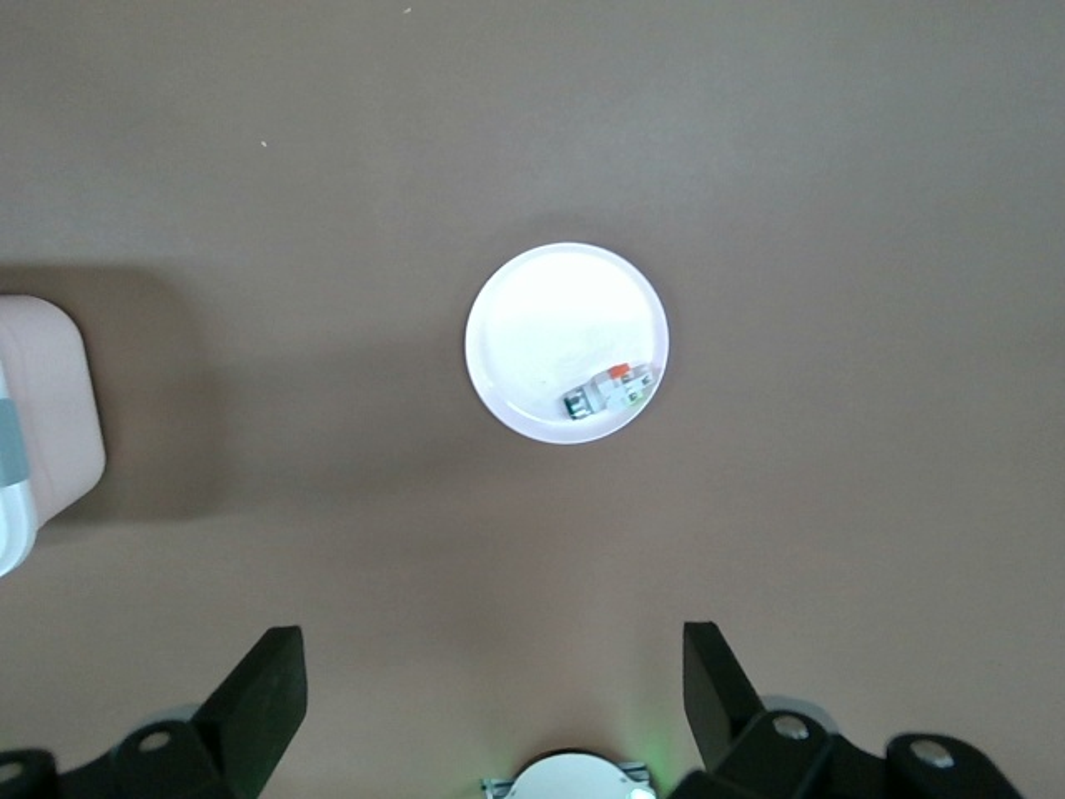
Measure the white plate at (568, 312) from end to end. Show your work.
Actual span ≈ 18.5 cm
Endpoints: (466, 343), (668, 343)
Span in the image = 668 − 466 = 202 px
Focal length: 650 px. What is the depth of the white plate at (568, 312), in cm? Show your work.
Depth = focal length × actual span / span in the image = 650 × 18.5 / 202 = 59.5 cm
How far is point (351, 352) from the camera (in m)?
0.608
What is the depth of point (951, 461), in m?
0.632
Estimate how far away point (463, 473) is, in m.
0.636
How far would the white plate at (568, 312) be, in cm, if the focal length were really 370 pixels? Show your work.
Depth = focal length × actual span / span in the image = 370 × 18.5 / 202 = 33.9 cm
